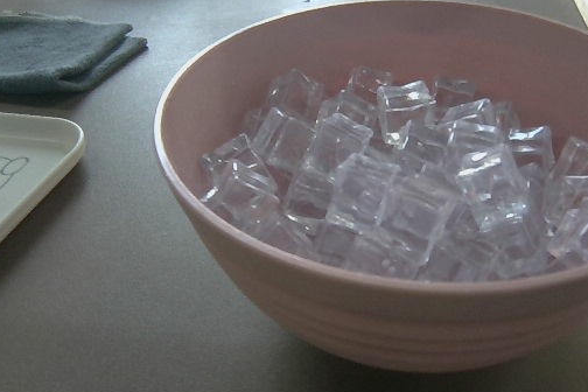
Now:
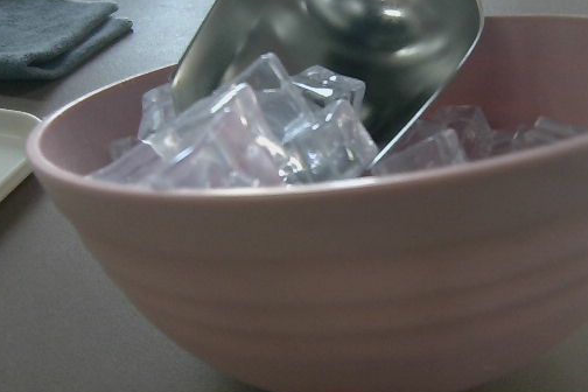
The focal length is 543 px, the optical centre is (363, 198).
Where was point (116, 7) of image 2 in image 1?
[130, 27]
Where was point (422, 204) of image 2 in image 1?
moved
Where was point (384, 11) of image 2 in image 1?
moved
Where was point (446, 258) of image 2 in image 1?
moved
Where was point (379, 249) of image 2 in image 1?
moved
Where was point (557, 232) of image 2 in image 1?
moved
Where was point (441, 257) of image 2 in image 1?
moved
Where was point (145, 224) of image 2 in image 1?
moved
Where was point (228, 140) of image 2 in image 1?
moved
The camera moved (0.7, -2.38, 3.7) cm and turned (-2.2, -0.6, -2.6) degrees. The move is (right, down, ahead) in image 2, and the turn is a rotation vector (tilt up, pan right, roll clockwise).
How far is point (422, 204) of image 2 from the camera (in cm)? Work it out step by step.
Match in image 1: it moved, so can't triangulate
Estimated depth ≈ 10.0 cm
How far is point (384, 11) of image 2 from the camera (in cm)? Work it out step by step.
Match in image 1: it moved, so can't triangulate
Estimated depth ≈ 23.3 cm
